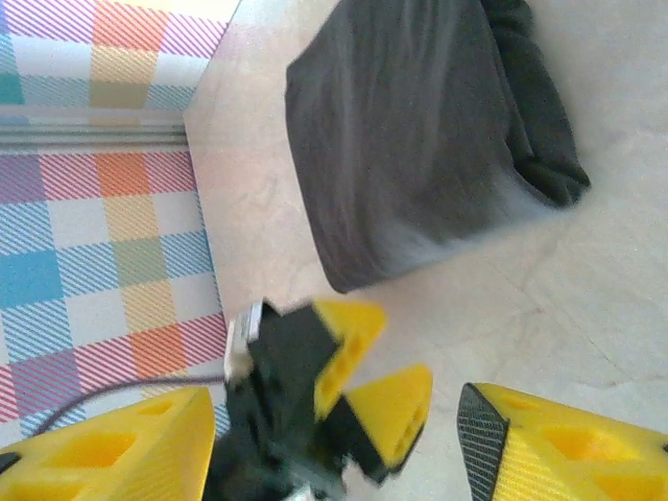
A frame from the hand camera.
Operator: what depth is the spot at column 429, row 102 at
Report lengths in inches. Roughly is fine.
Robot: 9
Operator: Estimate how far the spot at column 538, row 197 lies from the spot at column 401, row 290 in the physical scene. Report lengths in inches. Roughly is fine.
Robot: 7
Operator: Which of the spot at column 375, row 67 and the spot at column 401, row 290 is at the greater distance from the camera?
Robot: spot at column 401, row 290
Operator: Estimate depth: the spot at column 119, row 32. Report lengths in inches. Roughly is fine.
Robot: 21
